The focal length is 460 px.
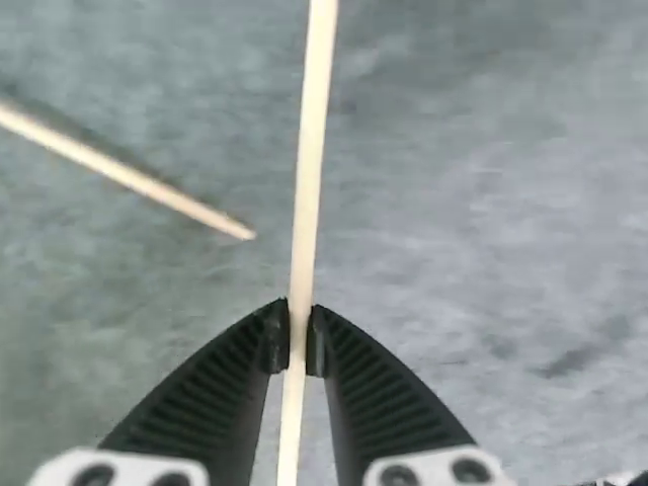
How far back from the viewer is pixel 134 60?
16.5 centimetres

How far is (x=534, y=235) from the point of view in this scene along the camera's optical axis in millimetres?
194

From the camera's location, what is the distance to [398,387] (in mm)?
97

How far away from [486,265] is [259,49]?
0.417ft

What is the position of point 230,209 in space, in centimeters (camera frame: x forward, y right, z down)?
(18.7, -4.3, -1.4)

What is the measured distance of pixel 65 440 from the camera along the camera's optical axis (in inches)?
9.13

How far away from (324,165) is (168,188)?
62 millimetres

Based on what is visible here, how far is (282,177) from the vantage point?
7.18 inches

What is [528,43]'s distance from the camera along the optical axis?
0.547 ft

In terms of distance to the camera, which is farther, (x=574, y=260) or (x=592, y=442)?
(x=592, y=442)

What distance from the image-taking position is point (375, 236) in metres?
0.193

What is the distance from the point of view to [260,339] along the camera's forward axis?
113mm

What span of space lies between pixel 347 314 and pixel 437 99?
99mm

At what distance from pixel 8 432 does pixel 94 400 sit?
0.051m

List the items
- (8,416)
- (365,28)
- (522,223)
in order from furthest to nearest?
1. (8,416)
2. (522,223)
3. (365,28)

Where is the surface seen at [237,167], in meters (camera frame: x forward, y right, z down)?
(0.180, -0.038, -0.030)

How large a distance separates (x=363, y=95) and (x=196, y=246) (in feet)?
0.302

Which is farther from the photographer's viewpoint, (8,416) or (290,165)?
(8,416)

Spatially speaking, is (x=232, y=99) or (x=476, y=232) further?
(x=476, y=232)

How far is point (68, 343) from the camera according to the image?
0.688 feet

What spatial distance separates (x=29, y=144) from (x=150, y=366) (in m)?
0.108

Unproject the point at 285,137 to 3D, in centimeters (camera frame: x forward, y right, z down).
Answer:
(17.7, -1.9, -4.1)

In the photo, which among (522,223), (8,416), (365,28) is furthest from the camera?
(8,416)
